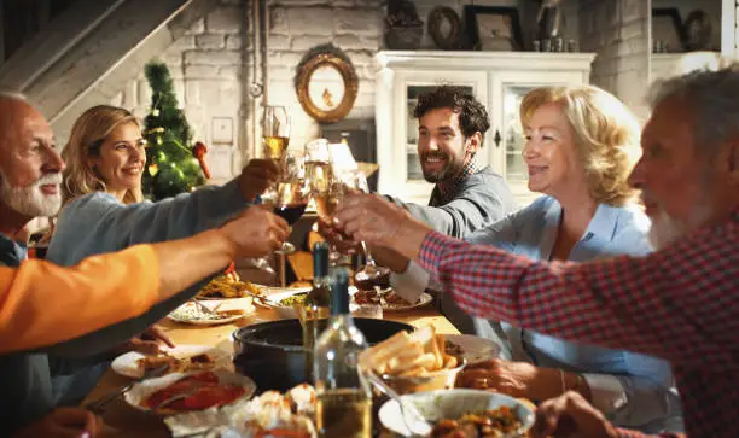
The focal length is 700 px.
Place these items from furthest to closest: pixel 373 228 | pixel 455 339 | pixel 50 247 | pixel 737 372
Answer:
pixel 50 247 → pixel 455 339 → pixel 373 228 → pixel 737 372

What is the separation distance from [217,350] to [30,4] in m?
3.63

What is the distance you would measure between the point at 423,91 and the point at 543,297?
3.67 metres

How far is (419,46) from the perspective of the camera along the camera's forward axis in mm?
4855

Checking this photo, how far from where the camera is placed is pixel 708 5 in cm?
476

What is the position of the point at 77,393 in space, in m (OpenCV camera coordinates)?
(-0.79, 0.47, 1.89)

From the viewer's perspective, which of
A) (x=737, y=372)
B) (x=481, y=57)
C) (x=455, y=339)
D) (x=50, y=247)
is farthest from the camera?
(x=481, y=57)

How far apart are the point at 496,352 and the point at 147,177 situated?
115 inches

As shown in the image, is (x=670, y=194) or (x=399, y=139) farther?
(x=399, y=139)

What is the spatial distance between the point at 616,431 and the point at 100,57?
11.5ft

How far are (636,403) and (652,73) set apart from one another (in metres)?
3.54

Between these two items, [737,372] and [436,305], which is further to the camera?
[436,305]

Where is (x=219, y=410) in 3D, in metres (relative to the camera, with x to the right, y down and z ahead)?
(-0.24, 0.31, 1.12)

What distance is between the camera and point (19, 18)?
14.5 ft

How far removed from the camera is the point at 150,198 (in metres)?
4.07

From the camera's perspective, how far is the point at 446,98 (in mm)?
3240

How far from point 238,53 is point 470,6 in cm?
167

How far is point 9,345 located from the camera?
1134mm

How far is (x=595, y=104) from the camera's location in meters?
1.85

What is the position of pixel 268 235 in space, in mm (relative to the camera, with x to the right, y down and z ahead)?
(-193, 32, 1342)

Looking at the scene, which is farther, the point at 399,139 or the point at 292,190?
the point at 399,139

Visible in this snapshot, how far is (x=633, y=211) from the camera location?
1817 mm

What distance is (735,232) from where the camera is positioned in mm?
981
